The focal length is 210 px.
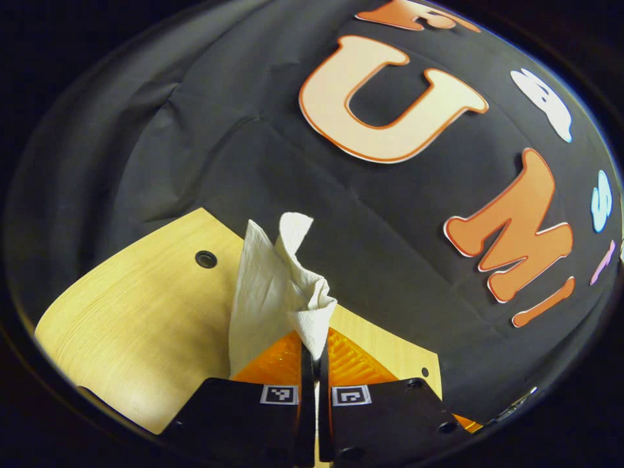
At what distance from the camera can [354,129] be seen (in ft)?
1.057

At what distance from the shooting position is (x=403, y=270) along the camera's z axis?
0.441 meters

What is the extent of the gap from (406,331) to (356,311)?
0.205 meters

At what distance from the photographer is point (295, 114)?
0.342 metres

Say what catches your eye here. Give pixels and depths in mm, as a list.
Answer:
- cloth wall [355, 214]: 410 mm

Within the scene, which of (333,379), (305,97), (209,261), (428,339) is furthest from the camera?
(428,339)

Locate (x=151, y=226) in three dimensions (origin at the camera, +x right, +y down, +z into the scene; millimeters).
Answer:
(-439, -26, 444)

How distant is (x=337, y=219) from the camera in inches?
16.92

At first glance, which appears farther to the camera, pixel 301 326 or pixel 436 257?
pixel 436 257

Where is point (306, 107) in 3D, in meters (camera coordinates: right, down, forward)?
(-0.011, -0.273, 0.328)

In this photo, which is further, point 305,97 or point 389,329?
point 389,329

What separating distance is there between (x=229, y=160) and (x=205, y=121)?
126 mm

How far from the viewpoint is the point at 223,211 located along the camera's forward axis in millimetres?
529

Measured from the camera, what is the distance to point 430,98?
24.0 cm

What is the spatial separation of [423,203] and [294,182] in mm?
262

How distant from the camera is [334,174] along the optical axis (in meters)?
0.382

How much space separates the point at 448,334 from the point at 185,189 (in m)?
0.945

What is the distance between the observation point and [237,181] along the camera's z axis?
463 mm
